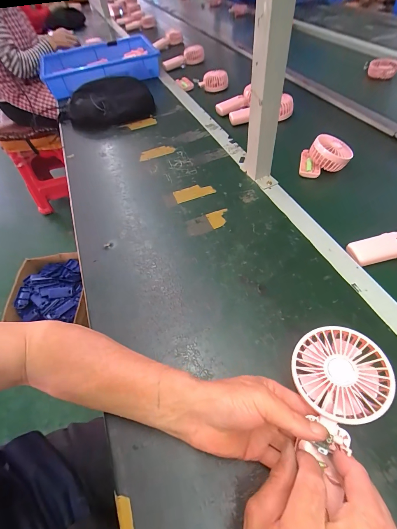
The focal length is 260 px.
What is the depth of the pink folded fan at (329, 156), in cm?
58.4
